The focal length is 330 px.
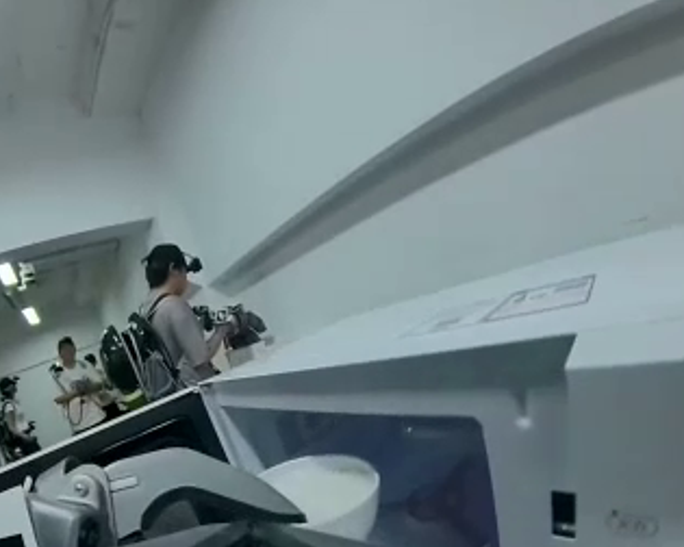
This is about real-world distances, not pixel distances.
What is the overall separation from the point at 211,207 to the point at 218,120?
533mm

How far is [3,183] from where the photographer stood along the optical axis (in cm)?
156.9

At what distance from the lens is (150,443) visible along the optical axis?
0.270 metres

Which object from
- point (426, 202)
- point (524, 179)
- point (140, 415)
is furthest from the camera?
point (426, 202)

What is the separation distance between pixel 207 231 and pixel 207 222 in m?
0.059

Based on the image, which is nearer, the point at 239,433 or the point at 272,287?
the point at 239,433

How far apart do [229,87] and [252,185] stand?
0.560m

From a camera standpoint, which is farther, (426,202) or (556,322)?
(426,202)

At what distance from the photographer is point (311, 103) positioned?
141.0 centimetres

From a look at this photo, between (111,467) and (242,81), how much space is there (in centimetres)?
190.4

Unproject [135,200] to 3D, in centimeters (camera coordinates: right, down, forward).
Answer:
(-149.3, -62.5, 221.0)

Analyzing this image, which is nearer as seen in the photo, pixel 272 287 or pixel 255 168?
pixel 255 168

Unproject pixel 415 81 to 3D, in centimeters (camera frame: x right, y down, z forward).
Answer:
(26.4, -65.3, 112.6)

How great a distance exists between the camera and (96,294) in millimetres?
4886

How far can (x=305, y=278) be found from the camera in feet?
6.007

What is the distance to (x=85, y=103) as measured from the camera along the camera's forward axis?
2.047 meters

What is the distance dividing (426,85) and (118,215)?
83.16 inches

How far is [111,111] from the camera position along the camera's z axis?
2239mm

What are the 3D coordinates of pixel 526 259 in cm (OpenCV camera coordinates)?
(62.3, -6.9, 111.7)

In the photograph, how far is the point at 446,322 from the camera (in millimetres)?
189

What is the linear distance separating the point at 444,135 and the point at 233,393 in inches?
48.09

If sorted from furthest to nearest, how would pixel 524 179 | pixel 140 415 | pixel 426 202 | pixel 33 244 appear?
pixel 33 244 → pixel 426 202 → pixel 524 179 → pixel 140 415

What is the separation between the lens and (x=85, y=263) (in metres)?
4.503
